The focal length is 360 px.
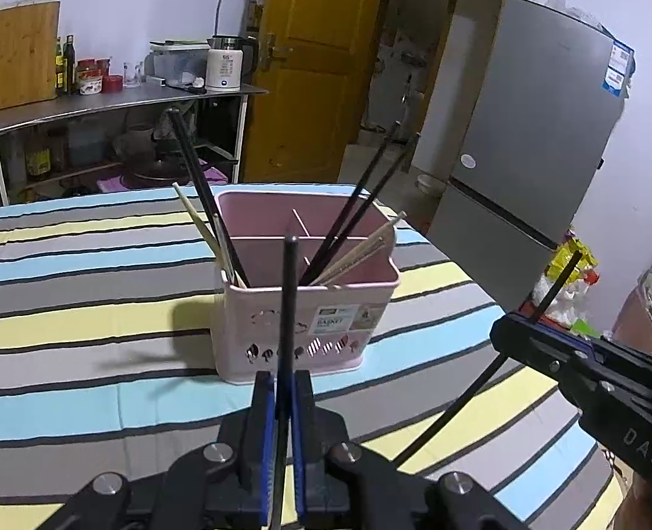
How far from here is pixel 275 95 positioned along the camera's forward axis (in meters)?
1.59

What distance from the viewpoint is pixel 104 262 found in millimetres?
370

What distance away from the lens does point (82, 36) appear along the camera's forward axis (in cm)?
100.0

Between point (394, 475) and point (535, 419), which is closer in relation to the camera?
point (394, 475)

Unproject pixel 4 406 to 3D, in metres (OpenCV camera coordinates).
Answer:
(-0.271, 0.119, 0.195)

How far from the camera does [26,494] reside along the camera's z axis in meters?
0.15

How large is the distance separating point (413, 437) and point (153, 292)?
305 mm

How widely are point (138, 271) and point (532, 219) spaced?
1206mm

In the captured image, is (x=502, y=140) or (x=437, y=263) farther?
(x=502, y=140)

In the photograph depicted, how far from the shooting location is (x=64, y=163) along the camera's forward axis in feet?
3.80

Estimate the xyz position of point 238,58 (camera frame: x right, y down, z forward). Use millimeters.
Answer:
(-316, -824, 1218)

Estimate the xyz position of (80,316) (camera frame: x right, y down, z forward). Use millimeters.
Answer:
(-249, 50, 300)

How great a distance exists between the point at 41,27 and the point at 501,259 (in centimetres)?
197.0

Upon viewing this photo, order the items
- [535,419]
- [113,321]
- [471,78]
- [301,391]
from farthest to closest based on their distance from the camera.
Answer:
[471,78] > [535,419] > [113,321] > [301,391]

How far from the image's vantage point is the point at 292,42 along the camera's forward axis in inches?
57.77

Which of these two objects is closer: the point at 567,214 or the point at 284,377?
the point at 284,377

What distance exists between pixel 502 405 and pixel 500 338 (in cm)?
24.4

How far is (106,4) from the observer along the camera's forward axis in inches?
39.09

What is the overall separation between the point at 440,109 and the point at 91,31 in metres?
2.67

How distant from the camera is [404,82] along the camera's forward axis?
12.305 feet

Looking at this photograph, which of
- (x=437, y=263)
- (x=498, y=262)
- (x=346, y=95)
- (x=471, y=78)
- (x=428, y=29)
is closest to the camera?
(x=437, y=263)

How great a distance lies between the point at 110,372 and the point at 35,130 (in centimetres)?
134.6

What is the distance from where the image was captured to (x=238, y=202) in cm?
29.7
